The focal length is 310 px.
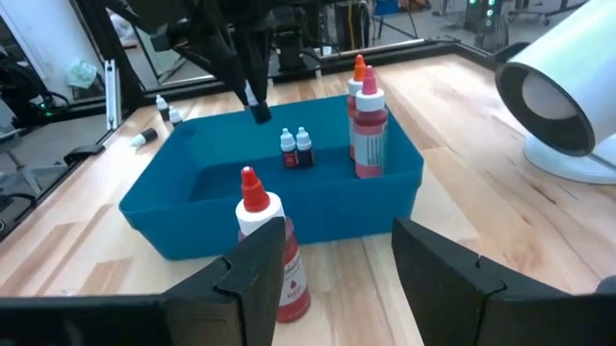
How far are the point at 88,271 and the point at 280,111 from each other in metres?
0.263

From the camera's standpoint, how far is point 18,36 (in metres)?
2.593

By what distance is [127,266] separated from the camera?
296 millimetres

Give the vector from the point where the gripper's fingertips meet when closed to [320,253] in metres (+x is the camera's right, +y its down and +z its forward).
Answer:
(0.002, 0.050, 0.165)

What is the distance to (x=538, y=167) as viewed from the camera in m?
0.326

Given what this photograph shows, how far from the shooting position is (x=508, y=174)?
0.325 metres

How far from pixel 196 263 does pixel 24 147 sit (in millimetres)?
554

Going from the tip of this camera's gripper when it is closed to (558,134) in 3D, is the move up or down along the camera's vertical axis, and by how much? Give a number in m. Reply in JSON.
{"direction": "up", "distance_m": 0.057}

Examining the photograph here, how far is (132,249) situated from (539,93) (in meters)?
0.425

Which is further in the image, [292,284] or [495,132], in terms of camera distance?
[495,132]

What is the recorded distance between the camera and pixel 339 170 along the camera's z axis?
37.5cm

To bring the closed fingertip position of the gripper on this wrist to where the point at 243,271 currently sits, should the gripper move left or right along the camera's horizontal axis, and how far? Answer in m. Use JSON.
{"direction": "left", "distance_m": 0.024}

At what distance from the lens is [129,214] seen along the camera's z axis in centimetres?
24.4

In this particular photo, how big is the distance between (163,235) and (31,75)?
27.11 inches

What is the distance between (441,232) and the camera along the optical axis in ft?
0.900

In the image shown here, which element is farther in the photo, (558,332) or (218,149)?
(218,149)

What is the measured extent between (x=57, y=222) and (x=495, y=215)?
19.03 inches

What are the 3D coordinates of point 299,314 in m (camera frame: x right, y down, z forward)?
(-0.005, 0.100, 0.223)

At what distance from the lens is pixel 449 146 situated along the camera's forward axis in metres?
0.385

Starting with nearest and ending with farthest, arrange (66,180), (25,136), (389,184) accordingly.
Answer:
(389,184)
(66,180)
(25,136)

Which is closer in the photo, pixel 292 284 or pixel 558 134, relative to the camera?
pixel 292 284

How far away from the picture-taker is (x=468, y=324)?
65 mm

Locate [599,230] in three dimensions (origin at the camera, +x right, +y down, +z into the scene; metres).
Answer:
(0.236, 0.045, 0.251)

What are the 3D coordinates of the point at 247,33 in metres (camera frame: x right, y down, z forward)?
(-0.053, -0.128, 0.282)

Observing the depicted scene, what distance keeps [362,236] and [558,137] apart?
20.9cm

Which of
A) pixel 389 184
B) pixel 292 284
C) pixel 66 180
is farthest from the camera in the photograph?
pixel 66 180

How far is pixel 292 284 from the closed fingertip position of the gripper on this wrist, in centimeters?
11.2
